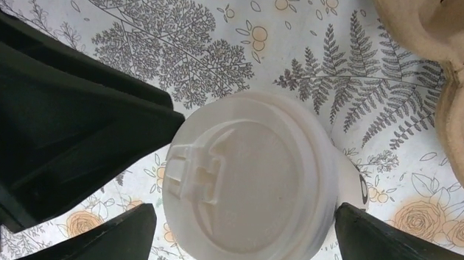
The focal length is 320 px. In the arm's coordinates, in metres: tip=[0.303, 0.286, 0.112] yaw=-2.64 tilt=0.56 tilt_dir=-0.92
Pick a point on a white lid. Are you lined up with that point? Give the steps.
White lid: pixel (250, 193)
Spot straight below the gripper: (243, 207)
Gap right in the image ≈ 0.004 m
Gap up in the image ≈ 0.011 m
Image right, in the arm's axes = (cos(yaw), sin(yaw)) = (cos(-2.64), sin(-2.64)) = (-0.877, -0.481)
Image up, in the arm's axes = (-sin(yaw), cos(yaw)) = (0.481, -0.877)
Move = gap right · image right + gap up · image up = 0.004 · (-0.877, -0.481) + 0.011 · (0.481, -0.877) = (0.002, -0.012) m
Goal = tip + move = (0.303, 0.286) + (0.002, -0.012) = (0.305, 0.274) m
Length of the move = √(0.002² + (-0.012)²) = 0.012 m
Lined up (within 0.02 m)? 0.012 < 0.02, so yes
